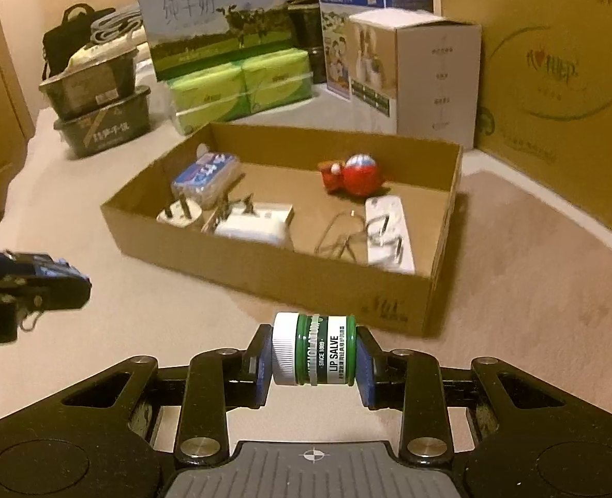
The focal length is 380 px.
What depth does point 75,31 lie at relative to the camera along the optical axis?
1.203 metres

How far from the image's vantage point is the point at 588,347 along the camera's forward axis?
24.7cm

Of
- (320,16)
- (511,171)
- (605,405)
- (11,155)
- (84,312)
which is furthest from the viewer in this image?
(11,155)

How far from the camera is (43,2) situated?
1.129 meters

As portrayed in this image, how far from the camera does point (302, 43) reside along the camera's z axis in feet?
2.403

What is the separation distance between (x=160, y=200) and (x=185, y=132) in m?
0.248

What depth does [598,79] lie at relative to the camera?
28.4cm

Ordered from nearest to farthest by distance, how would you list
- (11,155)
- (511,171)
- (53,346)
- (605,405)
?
(605,405), (53,346), (511,171), (11,155)

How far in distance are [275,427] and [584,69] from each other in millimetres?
444

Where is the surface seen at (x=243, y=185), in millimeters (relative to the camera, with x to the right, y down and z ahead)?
(-80, -81, 485)

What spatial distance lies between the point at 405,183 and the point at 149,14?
521 millimetres

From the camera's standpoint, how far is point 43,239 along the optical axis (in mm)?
453

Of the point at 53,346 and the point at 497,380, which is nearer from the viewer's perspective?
the point at 497,380

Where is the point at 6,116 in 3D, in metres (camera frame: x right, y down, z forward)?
(-1.424, -0.615, 1.343)

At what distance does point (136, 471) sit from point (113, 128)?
0.734m

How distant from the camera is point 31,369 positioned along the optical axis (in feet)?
0.949

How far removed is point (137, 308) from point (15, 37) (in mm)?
1737

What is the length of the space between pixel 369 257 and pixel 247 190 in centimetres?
20.3

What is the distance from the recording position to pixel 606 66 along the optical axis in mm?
269

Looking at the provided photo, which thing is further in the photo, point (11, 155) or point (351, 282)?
point (11, 155)

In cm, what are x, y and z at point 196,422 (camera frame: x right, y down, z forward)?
(-2.0, 3.2, 6.5)

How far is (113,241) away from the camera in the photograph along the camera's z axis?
42.9cm

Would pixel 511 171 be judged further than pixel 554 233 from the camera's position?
Yes
